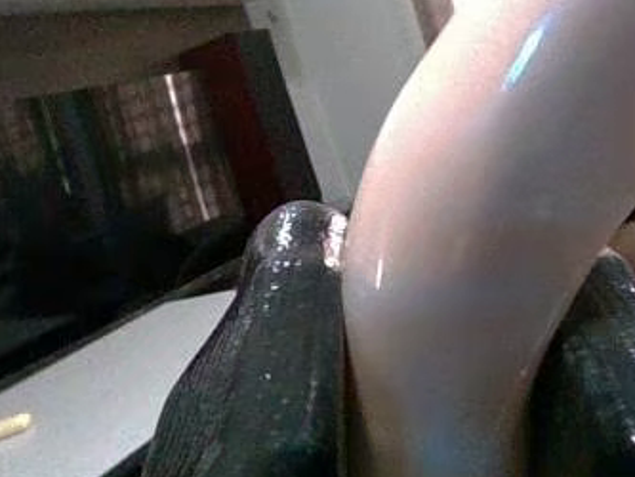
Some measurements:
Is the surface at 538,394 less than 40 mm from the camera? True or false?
false

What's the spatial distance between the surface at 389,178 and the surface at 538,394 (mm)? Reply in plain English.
Straight line: 24 mm.

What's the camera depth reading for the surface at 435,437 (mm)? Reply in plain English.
Maybe 70 mm.

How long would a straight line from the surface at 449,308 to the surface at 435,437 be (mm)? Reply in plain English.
approx 13 mm

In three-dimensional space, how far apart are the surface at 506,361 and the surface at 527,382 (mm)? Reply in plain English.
Approximately 4 mm.

